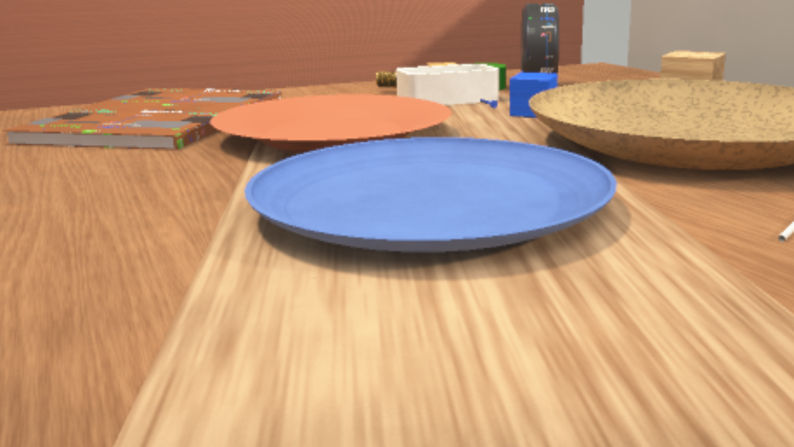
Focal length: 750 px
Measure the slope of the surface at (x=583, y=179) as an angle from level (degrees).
31 degrees
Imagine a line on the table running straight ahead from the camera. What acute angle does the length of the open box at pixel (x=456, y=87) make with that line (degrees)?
74 degrees
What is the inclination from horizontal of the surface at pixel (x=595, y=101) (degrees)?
34 degrees
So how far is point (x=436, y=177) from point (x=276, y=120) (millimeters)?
208 mm
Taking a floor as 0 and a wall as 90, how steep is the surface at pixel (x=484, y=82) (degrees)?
90 degrees
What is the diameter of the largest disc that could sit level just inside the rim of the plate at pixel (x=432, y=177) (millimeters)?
187 mm
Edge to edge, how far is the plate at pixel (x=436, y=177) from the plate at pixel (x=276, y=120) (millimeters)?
9 mm
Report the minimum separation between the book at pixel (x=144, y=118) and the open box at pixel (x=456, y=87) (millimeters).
110 mm
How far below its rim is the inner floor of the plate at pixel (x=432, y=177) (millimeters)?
12 mm
